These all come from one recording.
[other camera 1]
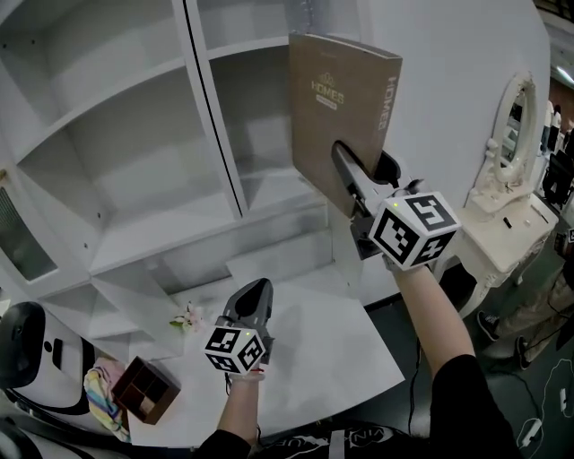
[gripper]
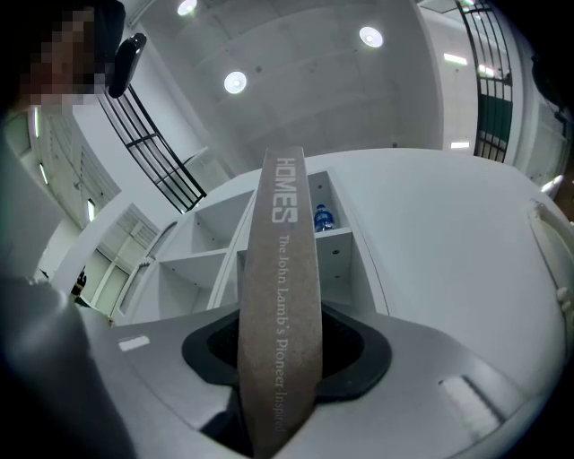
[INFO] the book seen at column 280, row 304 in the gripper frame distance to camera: 0.07 m.
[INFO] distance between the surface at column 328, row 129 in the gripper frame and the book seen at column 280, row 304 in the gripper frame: 4.08 m.
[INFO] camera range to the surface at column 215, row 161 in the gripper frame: 3.23 m.
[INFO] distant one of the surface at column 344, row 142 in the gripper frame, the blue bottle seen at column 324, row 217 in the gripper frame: The surface at column 344, row 142 in the gripper frame.
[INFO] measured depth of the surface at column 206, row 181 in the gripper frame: 3.30 m.
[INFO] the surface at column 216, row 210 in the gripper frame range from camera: 0.64 m.
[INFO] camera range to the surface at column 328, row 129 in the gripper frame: 2.98 m.
